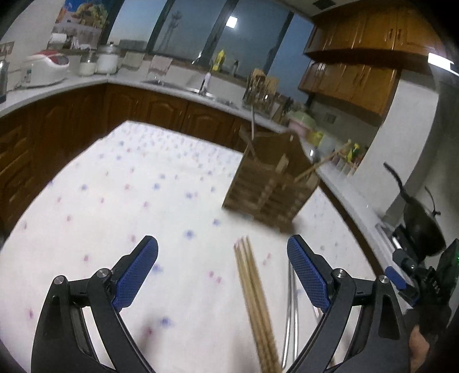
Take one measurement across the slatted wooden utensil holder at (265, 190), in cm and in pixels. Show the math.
Actual size ≈ 18.4 cm
Edge pixels: (263, 223), (285, 132)
Apparent size = sqrt((285 - 263)^2 + (223 - 132)^2) = 94 px
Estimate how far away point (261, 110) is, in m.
1.532
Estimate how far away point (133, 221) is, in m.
0.236
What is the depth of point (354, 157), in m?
1.011
